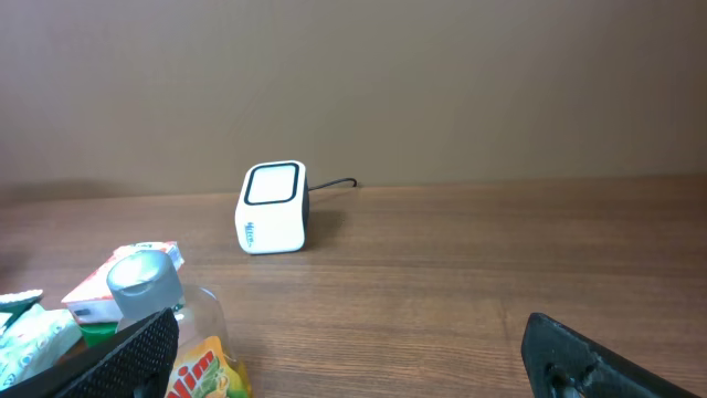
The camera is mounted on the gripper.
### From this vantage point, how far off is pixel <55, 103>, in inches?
26.3in

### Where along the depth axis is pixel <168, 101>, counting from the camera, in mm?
629mm

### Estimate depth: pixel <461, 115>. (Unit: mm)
558mm

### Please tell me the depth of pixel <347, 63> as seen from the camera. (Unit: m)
0.550m

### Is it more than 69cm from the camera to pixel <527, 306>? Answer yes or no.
no

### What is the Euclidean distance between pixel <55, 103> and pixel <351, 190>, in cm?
58.2cm

